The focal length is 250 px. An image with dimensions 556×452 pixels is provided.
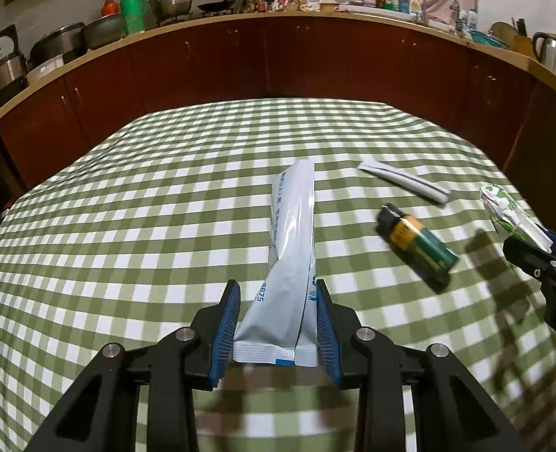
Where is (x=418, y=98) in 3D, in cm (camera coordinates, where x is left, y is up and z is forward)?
(-90.7, 82.7, 128.8)

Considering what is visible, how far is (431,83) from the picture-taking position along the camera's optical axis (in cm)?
116.3

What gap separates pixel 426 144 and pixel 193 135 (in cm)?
33.0

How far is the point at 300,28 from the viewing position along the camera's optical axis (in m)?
1.327

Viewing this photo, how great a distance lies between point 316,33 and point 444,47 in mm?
849

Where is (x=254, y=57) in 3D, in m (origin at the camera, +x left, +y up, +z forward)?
(0.167, 1.222, 1.523)

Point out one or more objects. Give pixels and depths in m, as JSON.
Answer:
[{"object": "long silver-white sachet", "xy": [291, 256], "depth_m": 0.105}, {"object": "green-and-white checked tablecloth", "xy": [114, 215], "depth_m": 0.223}]

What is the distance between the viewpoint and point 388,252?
176mm

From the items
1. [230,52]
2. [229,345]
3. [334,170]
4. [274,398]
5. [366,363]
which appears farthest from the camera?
[230,52]

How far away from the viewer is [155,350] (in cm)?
6.4

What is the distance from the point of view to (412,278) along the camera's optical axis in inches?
6.28

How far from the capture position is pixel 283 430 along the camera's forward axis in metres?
0.103

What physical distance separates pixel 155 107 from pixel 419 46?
1.545 metres

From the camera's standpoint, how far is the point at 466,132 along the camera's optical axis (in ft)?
3.709

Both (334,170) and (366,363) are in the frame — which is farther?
(334,170)

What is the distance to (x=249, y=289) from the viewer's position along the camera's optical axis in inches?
6.47

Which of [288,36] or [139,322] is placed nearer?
[139,322]

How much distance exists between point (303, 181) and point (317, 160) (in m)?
0.145
